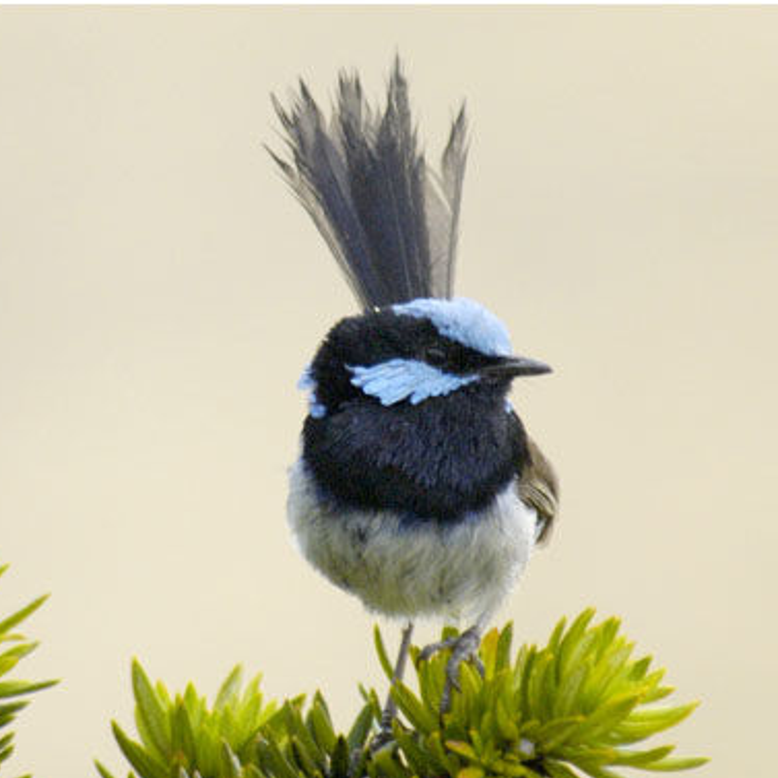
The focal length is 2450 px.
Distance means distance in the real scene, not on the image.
dist point x=320, y=527 to point x=277, y=743:
12.5 centimetres
distant one of point x=355, y=337, point x=523, y=756:
Point x=355, y=337
the bird at x=407, y=384 z-depth:
41.0 centimetres
point x=320, y=527 distance to camera:
41.7 centimetres
